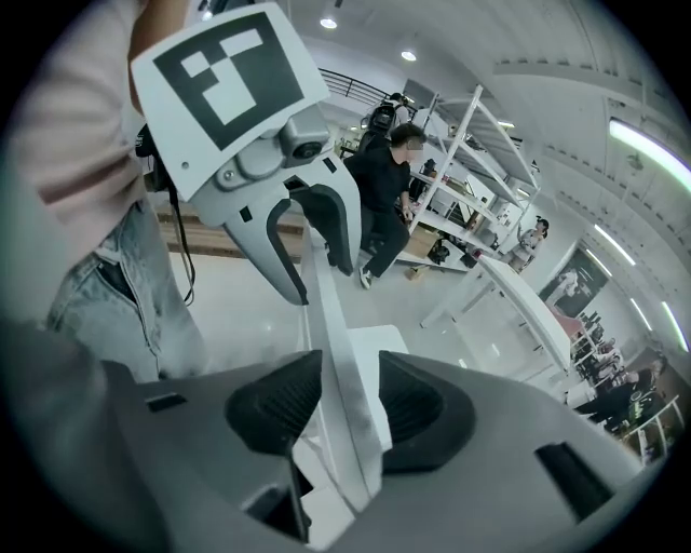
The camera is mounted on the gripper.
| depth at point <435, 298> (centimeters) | 170 |
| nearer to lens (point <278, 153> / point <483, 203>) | point <278, 153> |
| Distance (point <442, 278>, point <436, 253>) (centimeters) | 44 |
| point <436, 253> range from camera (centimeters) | 189 |
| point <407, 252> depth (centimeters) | 182 |
